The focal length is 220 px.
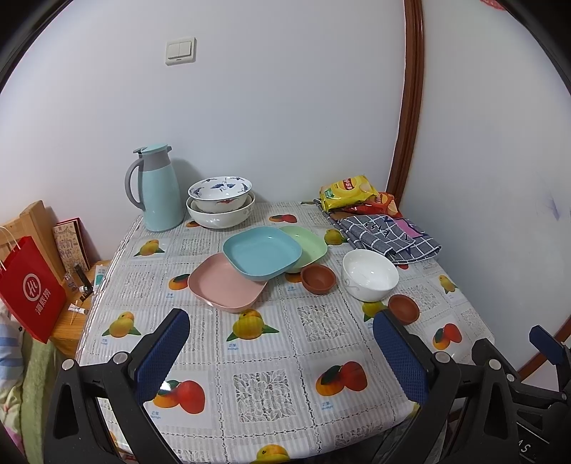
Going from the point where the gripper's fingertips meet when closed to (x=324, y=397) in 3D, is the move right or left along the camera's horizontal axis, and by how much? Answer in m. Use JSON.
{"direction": "right", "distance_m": 0.061}

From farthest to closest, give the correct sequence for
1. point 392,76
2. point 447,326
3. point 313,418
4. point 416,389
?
point 392,76 > point 447,326 > point 313,418 > point 416,389

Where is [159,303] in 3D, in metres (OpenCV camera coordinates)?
(-0.236, 0.106, 0.369)

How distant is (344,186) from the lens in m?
0.668

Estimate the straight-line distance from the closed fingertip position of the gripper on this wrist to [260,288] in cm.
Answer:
28.0

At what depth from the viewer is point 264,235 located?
1.608 ft

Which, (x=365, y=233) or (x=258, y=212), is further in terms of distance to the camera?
(x=258, y=212)

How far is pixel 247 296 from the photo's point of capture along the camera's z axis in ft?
1.298

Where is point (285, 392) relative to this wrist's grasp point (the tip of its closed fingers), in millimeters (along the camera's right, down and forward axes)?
(5, 170, 135)

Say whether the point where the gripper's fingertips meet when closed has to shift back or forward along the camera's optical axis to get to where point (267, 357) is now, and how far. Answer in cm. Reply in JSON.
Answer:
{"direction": "forward", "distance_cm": 18.0}

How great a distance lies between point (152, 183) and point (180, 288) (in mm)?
294

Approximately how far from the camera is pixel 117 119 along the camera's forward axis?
44.3cm

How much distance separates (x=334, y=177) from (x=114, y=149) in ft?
2.547

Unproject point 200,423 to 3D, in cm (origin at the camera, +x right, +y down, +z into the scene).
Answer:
(-11.0, 23.7, 21.0)

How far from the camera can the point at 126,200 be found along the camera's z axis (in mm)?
604

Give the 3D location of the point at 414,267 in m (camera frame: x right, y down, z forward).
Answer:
(0.350, 0.050, 0.501)

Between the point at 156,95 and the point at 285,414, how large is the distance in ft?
2.627

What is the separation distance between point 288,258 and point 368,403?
0.302 metres

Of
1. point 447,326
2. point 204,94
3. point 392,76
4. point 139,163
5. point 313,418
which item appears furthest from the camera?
point 392,76

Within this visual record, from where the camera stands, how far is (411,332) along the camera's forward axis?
0.345 metres

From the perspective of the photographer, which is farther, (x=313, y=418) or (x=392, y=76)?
(x=392, y=76)

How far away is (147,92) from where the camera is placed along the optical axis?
0.431 metres

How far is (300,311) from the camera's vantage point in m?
0.387

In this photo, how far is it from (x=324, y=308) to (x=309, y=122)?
56.5 centimetres

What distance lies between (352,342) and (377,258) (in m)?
0.198

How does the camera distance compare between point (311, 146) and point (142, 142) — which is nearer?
point (142, 142)

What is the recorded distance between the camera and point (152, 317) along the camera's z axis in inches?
13.37
